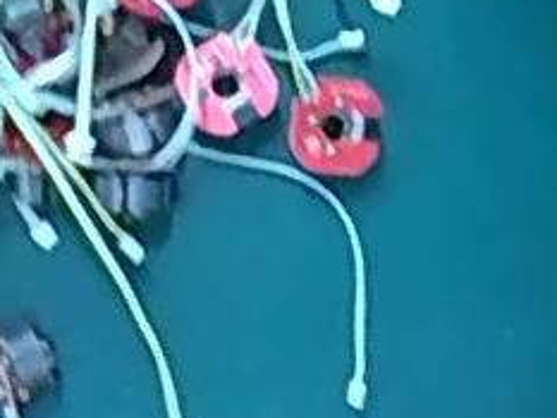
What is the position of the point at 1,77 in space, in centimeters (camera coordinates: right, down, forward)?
(-5.4, -2.6, 27.6)

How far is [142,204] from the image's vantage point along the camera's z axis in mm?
287

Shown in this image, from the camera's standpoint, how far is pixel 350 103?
0.968 ft

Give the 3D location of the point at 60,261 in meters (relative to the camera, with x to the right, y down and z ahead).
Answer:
(-0.046, 0.011, 0.297)

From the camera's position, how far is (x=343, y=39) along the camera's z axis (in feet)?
1.003

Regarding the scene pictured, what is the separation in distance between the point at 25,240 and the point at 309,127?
0.064 metres

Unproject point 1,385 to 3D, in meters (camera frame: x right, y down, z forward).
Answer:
(-0.055, 0.035, 0.282)

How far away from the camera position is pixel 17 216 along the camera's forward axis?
295 mm

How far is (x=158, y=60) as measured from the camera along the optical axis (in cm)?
29.4

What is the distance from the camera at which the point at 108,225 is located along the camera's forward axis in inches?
11.38

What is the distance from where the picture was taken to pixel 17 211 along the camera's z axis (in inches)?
11.63

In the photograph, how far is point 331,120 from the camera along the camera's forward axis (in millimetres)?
296

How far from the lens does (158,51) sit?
294 mm
